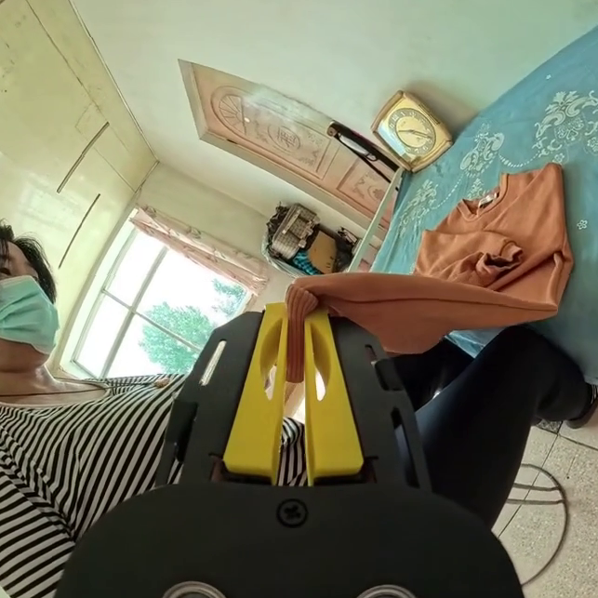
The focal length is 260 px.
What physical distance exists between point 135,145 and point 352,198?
10.498 feet

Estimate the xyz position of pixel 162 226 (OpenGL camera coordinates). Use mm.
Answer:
(-2136, 1157, -3687)

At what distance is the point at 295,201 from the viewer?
10.522 ft

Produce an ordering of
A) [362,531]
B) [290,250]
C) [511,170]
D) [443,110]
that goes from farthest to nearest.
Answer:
[290,250] > [443,110] > [511,170] > [362,531]

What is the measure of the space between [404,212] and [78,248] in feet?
13.73

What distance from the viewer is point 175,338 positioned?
403.2 cm

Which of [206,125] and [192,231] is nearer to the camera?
[206,125]

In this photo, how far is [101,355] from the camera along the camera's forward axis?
151.99 inches

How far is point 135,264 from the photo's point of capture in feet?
13.03

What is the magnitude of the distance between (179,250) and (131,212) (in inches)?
44.81

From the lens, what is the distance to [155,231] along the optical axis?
3.71m

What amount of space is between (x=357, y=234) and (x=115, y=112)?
3.49m

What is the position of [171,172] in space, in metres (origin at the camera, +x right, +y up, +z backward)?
(-2.107, 2.129, -3.775)

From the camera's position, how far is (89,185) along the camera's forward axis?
2613 millimetres

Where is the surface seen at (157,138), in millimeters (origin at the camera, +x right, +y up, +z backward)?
(-2000, 2323, -3015)

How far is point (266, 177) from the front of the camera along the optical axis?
2.96 m

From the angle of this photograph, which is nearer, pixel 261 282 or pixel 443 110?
pixel 443 110

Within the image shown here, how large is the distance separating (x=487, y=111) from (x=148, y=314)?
4816 millimetres

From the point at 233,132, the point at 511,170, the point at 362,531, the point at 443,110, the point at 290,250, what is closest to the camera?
the point at 362,531

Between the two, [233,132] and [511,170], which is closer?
[511,170]

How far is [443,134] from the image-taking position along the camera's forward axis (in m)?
1.18

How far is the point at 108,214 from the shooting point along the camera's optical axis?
10.885ft

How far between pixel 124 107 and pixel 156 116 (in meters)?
0.51
